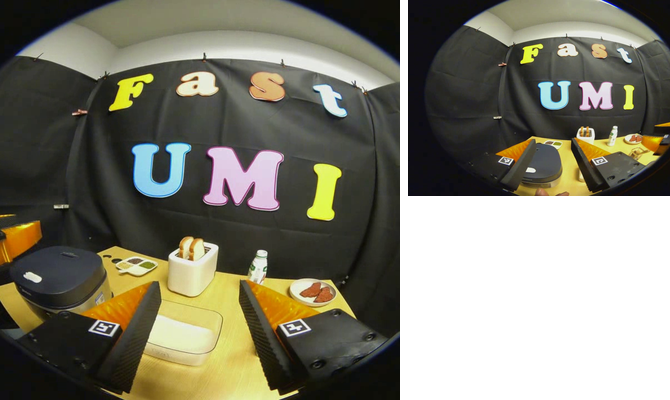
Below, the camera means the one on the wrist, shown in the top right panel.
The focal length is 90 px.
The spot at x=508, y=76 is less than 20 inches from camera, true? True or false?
False
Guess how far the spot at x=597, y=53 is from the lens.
27.6 inches
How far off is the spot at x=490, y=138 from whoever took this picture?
30.2 inches
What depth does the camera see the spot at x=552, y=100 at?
33.3 inches
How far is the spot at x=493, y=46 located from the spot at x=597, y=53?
50.2 inches
